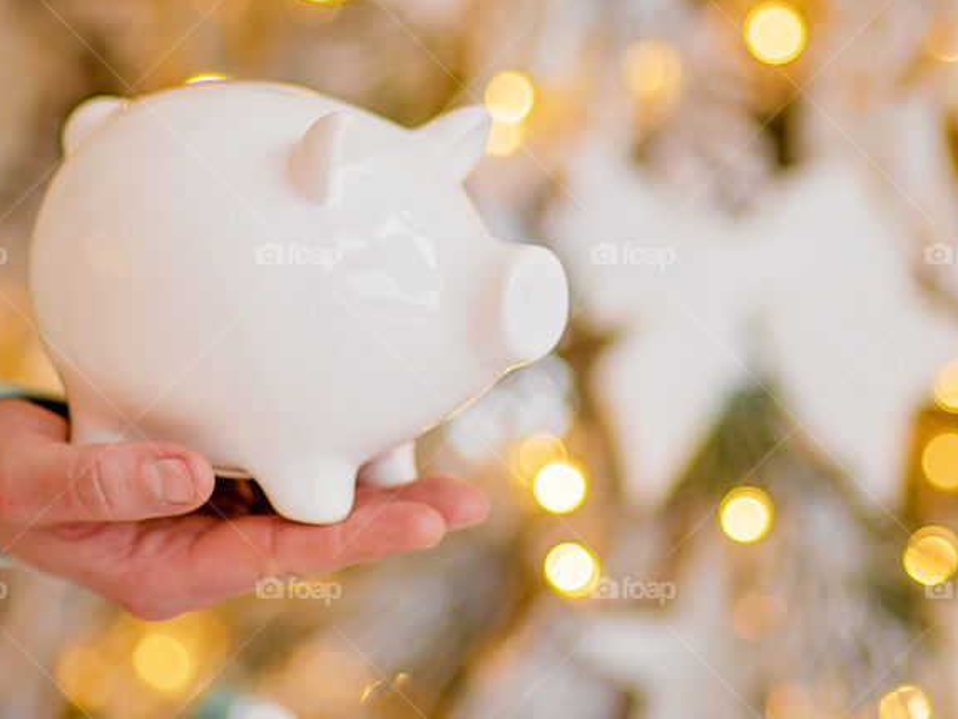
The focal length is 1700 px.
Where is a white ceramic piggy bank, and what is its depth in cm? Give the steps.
Location: (278, 281)
Edge pixels: (32, 241), (559, 331)
Apparent size = sqrt((559 - 32)^2 + (331 - 241)^2) = 535 px
True size ≈ 16.0 cm
Distance from the camera = focal length * true size / apparent size = 1700 * 16.0 / 535 = 50.8 cm
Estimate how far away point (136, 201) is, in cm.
50.4
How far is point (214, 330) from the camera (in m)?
0.50
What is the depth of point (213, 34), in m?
0.74
